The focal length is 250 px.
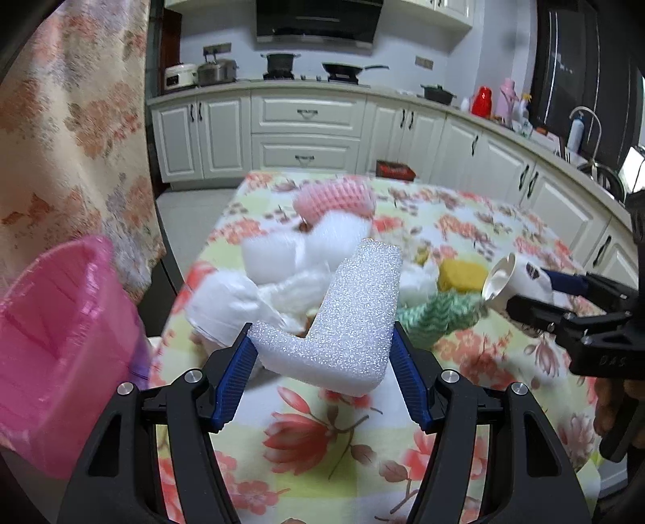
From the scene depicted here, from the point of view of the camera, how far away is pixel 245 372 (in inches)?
3.68

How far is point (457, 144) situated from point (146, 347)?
1.745m

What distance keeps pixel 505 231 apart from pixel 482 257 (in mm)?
161

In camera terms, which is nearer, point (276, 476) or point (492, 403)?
point (492, 403)

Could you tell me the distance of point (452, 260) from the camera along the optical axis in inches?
10.31

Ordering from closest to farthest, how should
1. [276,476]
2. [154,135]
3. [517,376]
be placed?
1. [276,476]
2. [517,376]
3. [154,135]

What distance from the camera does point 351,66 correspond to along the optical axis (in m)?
1.294

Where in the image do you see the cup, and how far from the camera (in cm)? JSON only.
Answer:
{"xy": [512, 278], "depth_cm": 13.4}

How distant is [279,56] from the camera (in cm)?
122.7

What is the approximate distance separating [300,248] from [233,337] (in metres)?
0.103

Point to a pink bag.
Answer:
(53, 343)

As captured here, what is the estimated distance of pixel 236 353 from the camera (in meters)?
0.090

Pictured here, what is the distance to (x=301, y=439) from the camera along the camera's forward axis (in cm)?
15.0

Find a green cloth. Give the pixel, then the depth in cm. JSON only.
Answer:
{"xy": [440, 315], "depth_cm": 16.7}

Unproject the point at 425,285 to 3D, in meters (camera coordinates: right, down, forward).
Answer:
(0.092, 0.017, 0.213)

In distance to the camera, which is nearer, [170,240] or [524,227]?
[524,227]

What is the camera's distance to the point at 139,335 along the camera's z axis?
181 millimetres

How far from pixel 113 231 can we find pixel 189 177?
1514 millimetres

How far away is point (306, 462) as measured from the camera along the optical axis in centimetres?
13.7

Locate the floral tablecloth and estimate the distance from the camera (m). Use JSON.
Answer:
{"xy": [323, 452], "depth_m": 0.144}

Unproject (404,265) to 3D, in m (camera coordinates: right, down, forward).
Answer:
(0.082, -0.001, 0.245)
